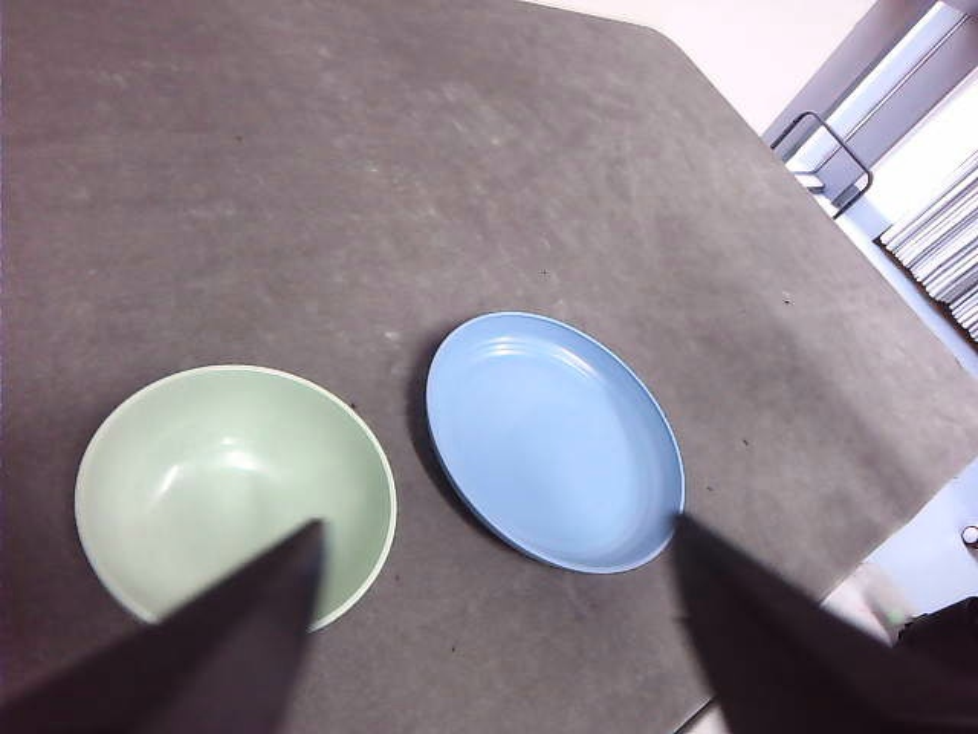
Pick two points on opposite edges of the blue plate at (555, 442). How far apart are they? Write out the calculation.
True size ≈ 19.6 cm
Edge pixels: (448, 337), (659, 549)
Size in the image = √((659 − 448)² + (549 − 337)²) = 299 px
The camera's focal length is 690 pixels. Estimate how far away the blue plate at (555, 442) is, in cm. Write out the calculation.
Depth = focal length × true size ÷ size in the image = 690 × 19.6 ÷ 299 = 45.2 cm
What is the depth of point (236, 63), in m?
0.574
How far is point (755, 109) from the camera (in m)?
1.525
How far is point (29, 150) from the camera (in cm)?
42.7
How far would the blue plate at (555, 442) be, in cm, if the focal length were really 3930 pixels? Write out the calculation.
Depth = focal length × true size ÷ size in the image = 3930 × 19.6 ÷ 299 = 257.6 cm
